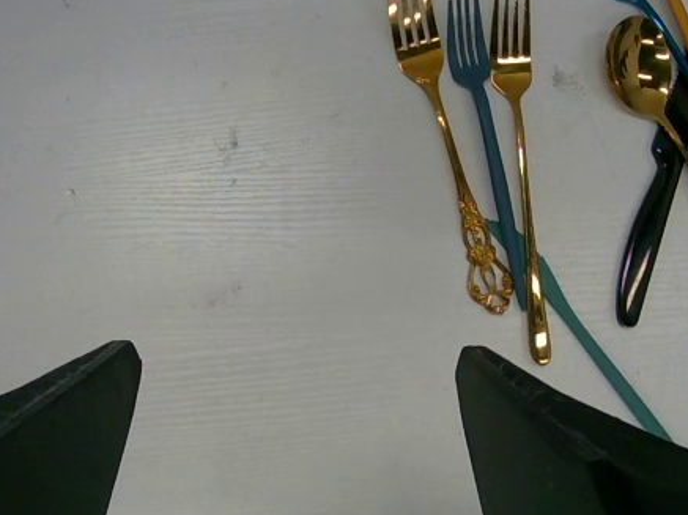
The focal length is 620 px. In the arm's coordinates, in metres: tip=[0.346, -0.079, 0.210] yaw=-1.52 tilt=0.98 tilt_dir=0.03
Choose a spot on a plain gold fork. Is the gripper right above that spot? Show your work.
Plain gold fork: pixel (526, 183)
Spot straight below the gripper: (299, 351)
Offset right in the image ≈ 0.127 m
Offset up in the image ≈ 0.094 m
Image right, in the arm's axes = (cos(yaw), sin(yaw)) = (cos(-1.52), sin(-1.52)) = (0.051, -0.999)
Image up, in the arm's axes = (-sin(yaw), cos(yaw)) = (0.999, 0.051)
Move = offset right · image right + offset up · image up = 0.127 · (0.051, -0.999) + 0.094 · (0.999, 0.051) = (0.100, -0.122) m
Goal = tip + move = (0.346, -0.079) + (0.100, -0.122) = (0.446, -0.201) m
Distance to move = √(0.100² + (-0.122)²) = 0.158 m
Lined up (within 0.02 m)? 0.158 ≥ 0.02, so no
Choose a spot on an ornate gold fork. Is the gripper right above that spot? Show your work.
Ornate gold fork: pixel (413, 10)
Spot straight below the gripper: (299, 351)
Offset right in the image ≈ 0.064 m
Offset up in the image ≈ 0.194 m
Image right, in the arm's axes = (cos(yaw), sin(yaw)) = (cos(-1.52), sin(-1.52)) = (0.051, -0.999)
Image up, in the arm's axes = (-sin(yaw), cos(yaw)) = (0.999, 0.051)
Move = offset right · image right + offset up · image up = 0.064 · (0.051, -0.999) + 0.194 · (0.999, 0.051) = (0.197, -0.054) m
Goal = tip + move = (0.346, -0.079) + (0.197, -0.054) = (0.543, -0.133) m
Distance to move = √(0.197² + (-0.054)²) = 0.204 m
Lined up (within 0.02 m)? 0.204 ≥ 0.02, so no
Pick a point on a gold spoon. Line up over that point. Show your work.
Gold spoon: pixel (641, 55)
Spot straight below the gripper: (299, 351)
Offset right in the image ≈ 0.184 m
Offset up in the image ≈ 0.159 m
Image right, in the arm's axes = (cos(yaw), sin(yaw)) = (cos(-1.52), sin(-1.52)) = (0.051, -0.999)
Image up, in the arm's axes = (-sin(yaw), cos(yaw)) = (0.999, 0.051)
Move = offset right · image right + offset up · image up = 0.184 · (0.051, -0.999) + 0.159 · (0.999, 0.051) = (0.168, -0.176) m
Goal = tip + move = (0.346, -0.079) + (0.168, -0.176) = (0.514, -0.255) m
Distance to move = √(0.168² + (-0.176)²) = 0.243 m
Lined up to begin with (within 0.02 m)? 0.243 ≥ 0.02, so no
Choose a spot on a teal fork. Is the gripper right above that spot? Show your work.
Teal fork: pixel (485, 136)
Spot straight below the gripper: (299, 351)
Offset right in the image ≈ 0.104 m
Offset up in the image ≈ 0.120 m
Image right, in the arm's axes = (cos(yaw), sin(yaw)) = (cos(-1.52), sin(-1.52)) = (0.051, -0.999)
Image up, in the arm's axes = (-sin(yaw), cos(yaw)) = (0.999, 0.051)
Move = offset right · image right + offset up · image up = 0.104 · (0.051, -0.999) + 0.120 · (0.999, 0.051) = (0.125, -0.098) m
Goal = tip + move = (0.346, -0.079) + (0.125, -0.098) = (0.471, -0.177) m
Distance to move = √(0.125² + (-0.098)²) = 0.159 m
Lined up (within 0.02 m)? 0.159 ≥ 0.02, so no
